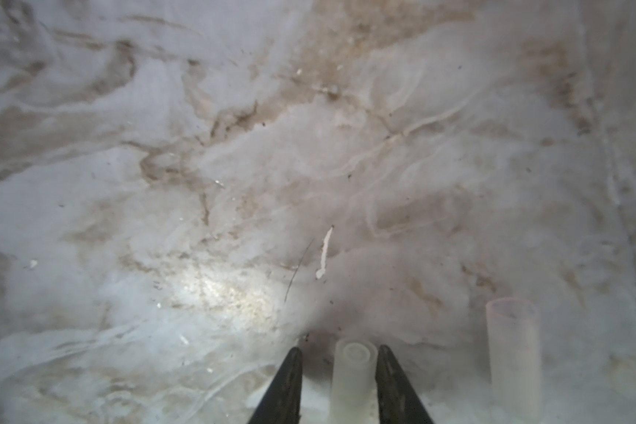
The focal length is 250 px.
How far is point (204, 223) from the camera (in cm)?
9.0
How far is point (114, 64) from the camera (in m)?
0.082
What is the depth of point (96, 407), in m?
0.103
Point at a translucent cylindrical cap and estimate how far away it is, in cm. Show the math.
Position in the image: (512, 315)
Edge pixels: (512, 298), (516, 416)
Size in the image = sqrt((516 - 512)^2 + (416 - 298)^2) = 118 px
Real size ≈ 4.7 cm
Distance from the camera = focal length * real size / size in the image = 250 * 4.7 / 118 = 10.0 cm
